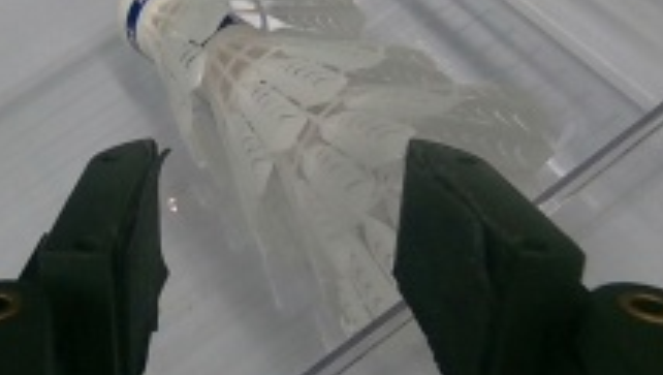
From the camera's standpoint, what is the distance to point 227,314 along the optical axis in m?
0.190

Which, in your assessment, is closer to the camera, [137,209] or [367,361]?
[137,209]

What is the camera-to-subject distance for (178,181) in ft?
0.686

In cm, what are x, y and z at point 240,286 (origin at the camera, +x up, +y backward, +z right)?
(-2.9, -19.3, -2.7)

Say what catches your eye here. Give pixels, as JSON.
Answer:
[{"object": "white feathered shuttlecock", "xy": [277, 100]}]

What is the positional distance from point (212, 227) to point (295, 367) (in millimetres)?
48

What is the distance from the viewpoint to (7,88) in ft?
0.752

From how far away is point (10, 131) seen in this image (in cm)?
22.1

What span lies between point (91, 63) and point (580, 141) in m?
0.163

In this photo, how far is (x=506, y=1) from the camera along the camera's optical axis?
0.236m

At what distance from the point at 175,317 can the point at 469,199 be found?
124 mm

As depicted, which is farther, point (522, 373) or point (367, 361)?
point (367, 361)

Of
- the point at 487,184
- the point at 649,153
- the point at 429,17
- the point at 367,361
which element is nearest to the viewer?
the point at 487,184

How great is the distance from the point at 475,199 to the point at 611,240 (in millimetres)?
124

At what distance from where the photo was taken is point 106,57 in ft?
0.765

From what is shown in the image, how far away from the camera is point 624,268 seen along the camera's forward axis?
7.63 inches

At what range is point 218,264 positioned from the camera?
0.196 meters

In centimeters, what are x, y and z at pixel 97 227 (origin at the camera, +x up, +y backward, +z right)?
(-0.5, -7.6, -2.7)
